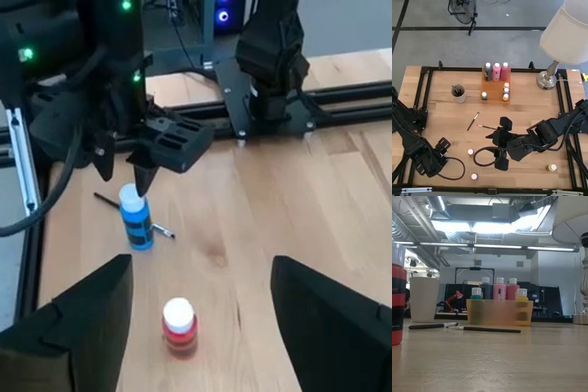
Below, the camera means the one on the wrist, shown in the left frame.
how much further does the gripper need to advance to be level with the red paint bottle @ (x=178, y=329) 18.3 centimeters
